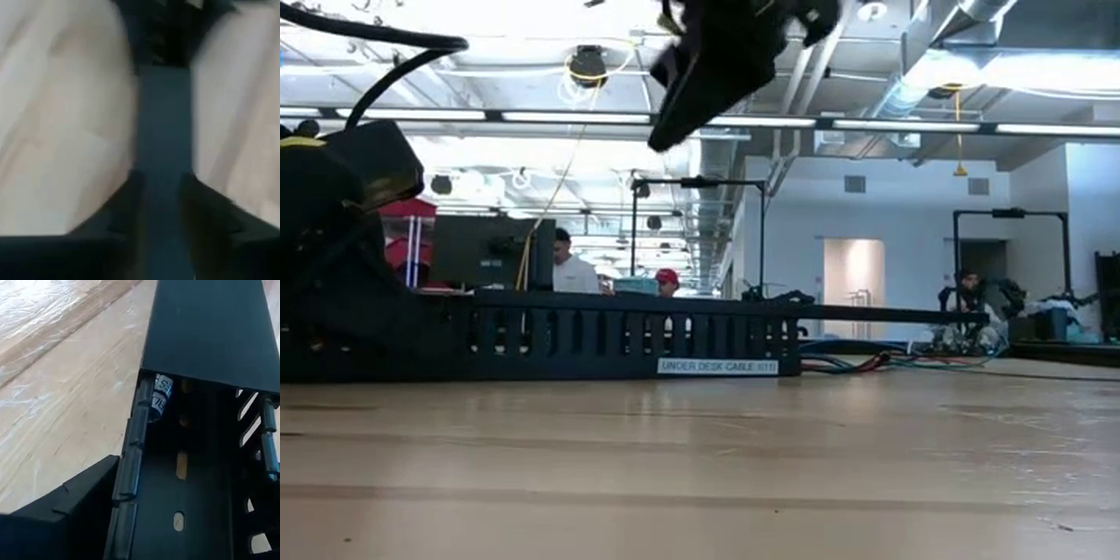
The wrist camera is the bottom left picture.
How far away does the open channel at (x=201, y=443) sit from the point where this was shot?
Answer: 4.1 inches from the camera.
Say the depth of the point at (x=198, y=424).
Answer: Looks like 4.2 inches.
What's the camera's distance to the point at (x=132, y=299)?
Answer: I'd estimate 6.7 inches.
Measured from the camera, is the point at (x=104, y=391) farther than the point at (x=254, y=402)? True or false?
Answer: true
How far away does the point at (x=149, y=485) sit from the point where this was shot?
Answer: That's 3.8 inches.
